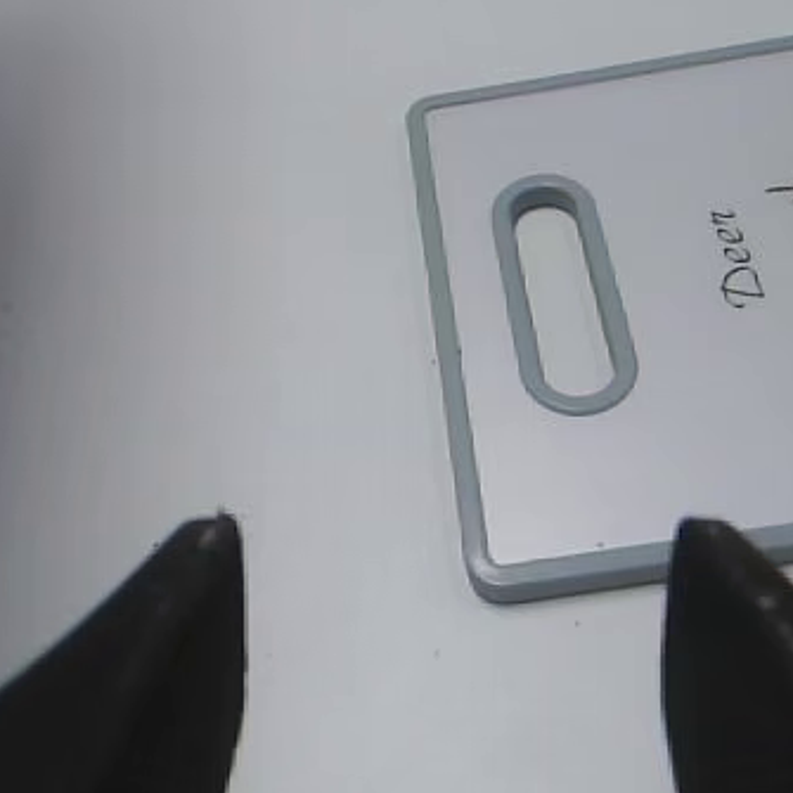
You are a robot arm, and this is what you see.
What is the current distance between the fingertips and the board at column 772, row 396? (in cm)
=> 28.3
